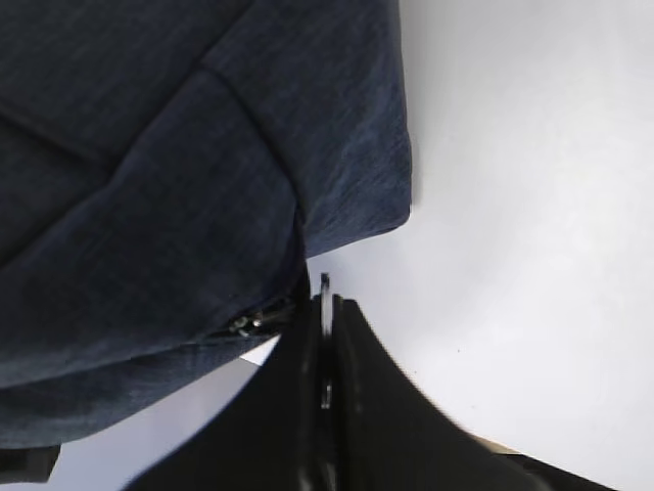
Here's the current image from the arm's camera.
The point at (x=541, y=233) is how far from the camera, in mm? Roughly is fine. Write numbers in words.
One hundred eighty-eight millimetres.
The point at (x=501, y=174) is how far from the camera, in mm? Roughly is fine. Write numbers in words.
One hundred eighty-three millimetres.
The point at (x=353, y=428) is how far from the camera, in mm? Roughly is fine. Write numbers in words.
Sixty-nine millimetres.
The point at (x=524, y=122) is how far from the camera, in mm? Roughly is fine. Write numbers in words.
One hundred sixty-six millimetres.
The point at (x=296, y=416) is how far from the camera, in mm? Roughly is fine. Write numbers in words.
Seventy-two millimetres.
